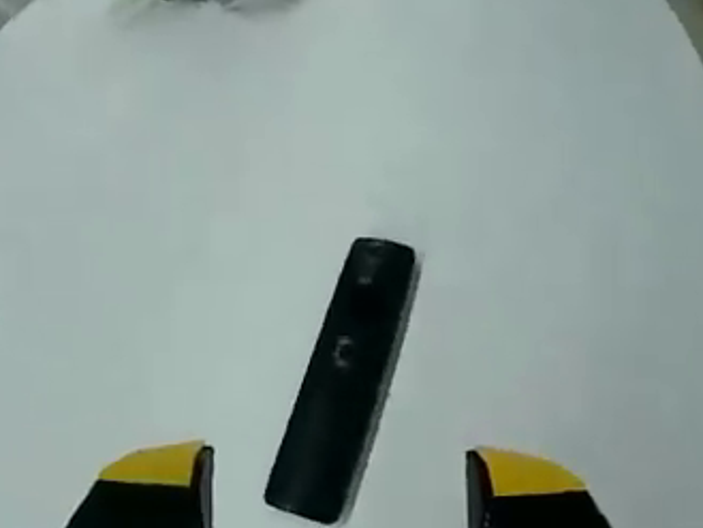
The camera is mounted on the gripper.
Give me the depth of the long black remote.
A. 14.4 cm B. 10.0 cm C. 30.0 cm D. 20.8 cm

D. 20.8 cm

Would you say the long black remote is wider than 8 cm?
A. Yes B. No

B. No

